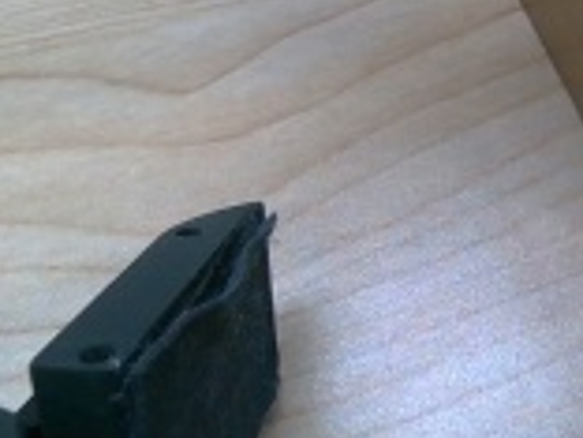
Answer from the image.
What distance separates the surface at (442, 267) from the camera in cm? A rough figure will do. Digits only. 11
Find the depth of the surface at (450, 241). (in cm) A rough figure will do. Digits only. 11
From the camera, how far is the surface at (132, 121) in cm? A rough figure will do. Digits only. 13
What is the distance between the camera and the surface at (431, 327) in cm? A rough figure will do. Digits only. 10
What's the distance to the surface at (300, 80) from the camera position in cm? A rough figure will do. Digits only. 13
